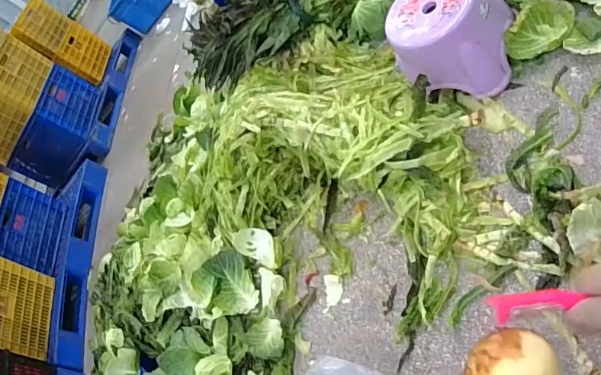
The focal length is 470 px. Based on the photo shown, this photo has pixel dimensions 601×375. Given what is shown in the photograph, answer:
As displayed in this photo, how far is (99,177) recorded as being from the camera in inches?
98.53

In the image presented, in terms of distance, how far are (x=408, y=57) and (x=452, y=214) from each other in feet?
1.152

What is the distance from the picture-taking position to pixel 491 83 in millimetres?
929

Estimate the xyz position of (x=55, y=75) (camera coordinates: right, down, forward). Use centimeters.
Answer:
(-164.4, -70.1, 271.3)

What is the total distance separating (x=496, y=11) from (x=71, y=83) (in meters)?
2.815

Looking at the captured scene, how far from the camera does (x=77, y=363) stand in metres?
1.966

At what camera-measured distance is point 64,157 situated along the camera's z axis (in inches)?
111.77

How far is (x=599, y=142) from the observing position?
0.729 m

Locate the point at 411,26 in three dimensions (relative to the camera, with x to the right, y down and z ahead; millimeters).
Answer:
(224, -344, 933)

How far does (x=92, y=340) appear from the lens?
1.706 m

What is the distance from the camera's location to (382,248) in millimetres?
999

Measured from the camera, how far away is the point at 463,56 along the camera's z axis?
2.910 ft

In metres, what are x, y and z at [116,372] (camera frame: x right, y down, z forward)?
(-0.644, 0.596, 1.398)

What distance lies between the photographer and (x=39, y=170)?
2.904 m
